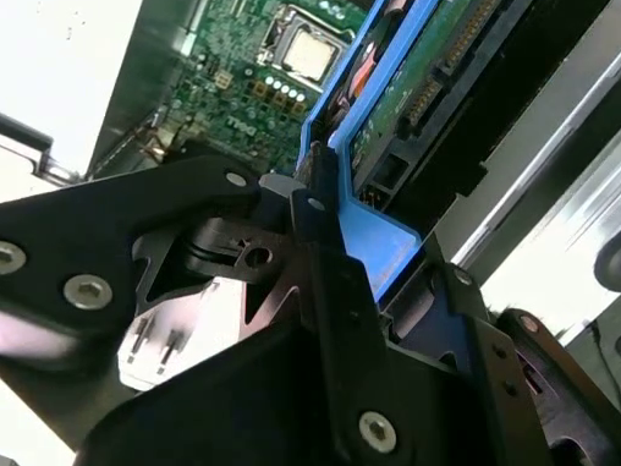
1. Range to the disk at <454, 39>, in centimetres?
12.0 centimeters
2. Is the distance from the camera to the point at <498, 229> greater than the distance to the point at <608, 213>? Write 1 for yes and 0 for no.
0
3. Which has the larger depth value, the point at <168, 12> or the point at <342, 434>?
the point at <168, 12>
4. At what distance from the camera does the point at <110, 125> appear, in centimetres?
31.0 centimeters
